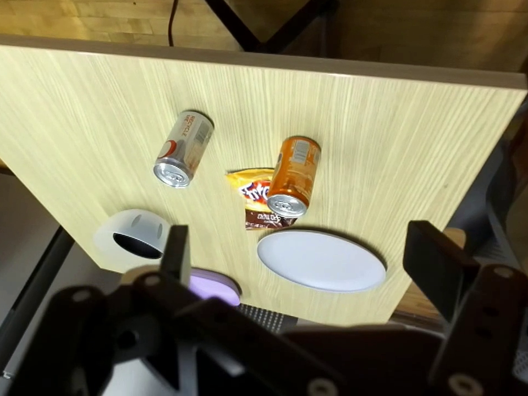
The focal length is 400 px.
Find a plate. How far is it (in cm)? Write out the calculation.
Position in the image: (321, 261)
Edges: (258, 243), (385, 274)
Apparent span = sqrt((385 - 258)**2 + (274 - 243)**2) = 131 px
Physical span ~ 25.1 cm
Distance = focal length * physical span / apparent span = 400 * 25.1 / 131 = 76.6 cm
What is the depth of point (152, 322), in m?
0.110
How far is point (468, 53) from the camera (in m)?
1.020
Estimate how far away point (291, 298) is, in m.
1.065
